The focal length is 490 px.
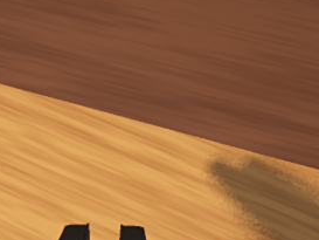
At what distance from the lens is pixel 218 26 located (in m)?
0.283

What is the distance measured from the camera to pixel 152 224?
24.5cm

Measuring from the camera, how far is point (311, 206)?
245 millimetres

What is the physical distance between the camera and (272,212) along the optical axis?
24.5 centimetres

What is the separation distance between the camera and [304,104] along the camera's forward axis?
10.41 inches

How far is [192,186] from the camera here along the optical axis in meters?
0.251

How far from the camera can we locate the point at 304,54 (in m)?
0.275
